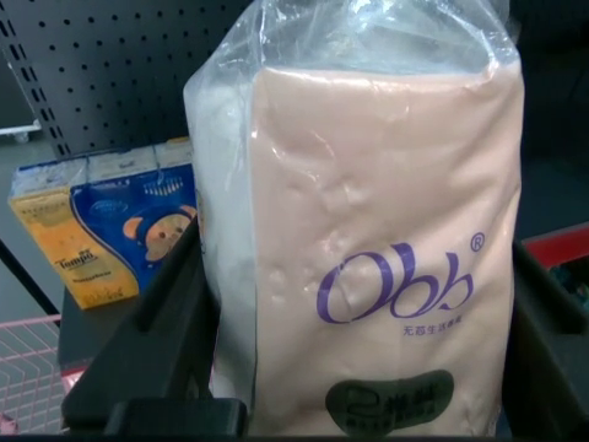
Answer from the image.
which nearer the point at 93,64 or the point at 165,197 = the point at 165,197
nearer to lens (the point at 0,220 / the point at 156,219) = the point at 156,219
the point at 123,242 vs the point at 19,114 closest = the point at 123,242
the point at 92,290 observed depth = 15.1 in
